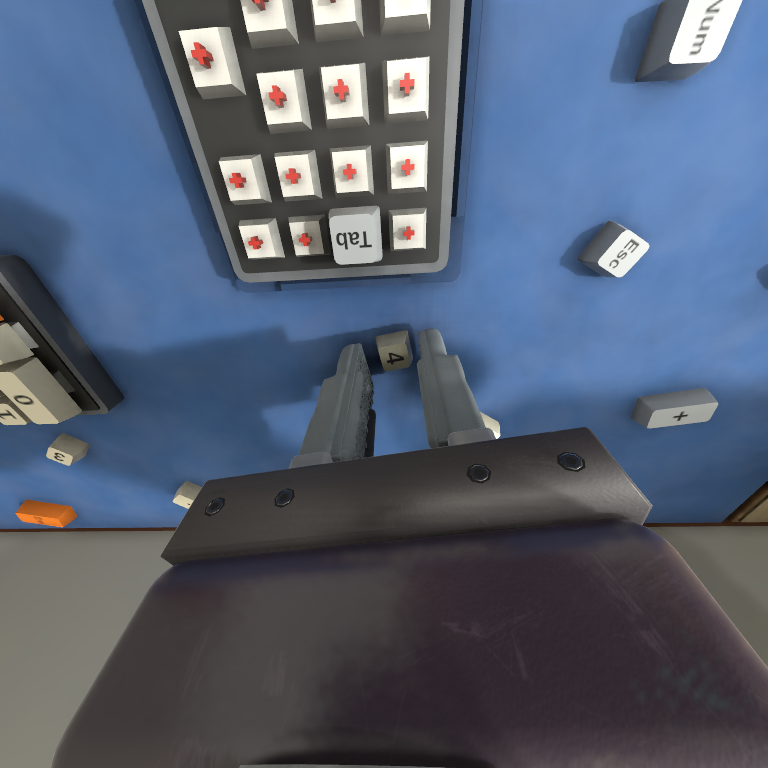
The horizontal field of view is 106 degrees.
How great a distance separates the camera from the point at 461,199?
0.368 feet

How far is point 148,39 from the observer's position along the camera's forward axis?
90mm

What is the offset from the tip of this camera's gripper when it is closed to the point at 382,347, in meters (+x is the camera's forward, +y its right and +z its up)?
(-0.004, -0.006, 0.006)

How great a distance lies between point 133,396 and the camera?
187 millimetres

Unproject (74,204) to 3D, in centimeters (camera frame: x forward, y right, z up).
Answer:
(12.6, -13.6, 7.9)

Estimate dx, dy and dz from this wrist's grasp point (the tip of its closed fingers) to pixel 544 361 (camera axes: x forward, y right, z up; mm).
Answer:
(12, 87, 0)

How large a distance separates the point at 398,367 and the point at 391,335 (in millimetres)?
18

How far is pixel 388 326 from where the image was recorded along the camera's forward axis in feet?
0.508

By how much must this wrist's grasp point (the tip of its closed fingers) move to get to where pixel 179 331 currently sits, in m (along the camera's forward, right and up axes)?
(0.007, -0.119, 0.016)

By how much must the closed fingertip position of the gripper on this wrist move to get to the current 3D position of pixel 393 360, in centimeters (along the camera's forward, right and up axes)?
(0.0, 0.0, 0.0)

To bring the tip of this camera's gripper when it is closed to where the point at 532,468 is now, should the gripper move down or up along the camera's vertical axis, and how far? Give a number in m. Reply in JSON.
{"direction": "down", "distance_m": 0.030}

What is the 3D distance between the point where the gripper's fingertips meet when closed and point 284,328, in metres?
0.063

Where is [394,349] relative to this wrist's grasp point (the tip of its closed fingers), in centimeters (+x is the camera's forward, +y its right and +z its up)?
(-0.3, 0.0, 0.5)

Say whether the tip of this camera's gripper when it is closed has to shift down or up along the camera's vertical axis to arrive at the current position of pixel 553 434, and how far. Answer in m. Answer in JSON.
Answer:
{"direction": "down", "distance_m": 0.024}

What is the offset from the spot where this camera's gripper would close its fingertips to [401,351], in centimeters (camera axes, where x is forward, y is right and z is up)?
(-0.3, 0.4, 0.4)

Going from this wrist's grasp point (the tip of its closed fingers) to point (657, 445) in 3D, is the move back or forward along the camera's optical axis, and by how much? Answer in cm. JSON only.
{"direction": "forward", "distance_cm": 4.8}

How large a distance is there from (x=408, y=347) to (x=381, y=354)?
0.049 feet

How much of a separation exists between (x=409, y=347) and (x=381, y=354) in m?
0.016

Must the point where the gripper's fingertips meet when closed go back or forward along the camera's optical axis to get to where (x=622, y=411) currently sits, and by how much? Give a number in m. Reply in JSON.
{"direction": "forward", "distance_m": 0.031}

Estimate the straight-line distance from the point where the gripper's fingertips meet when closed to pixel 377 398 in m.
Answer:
0.038
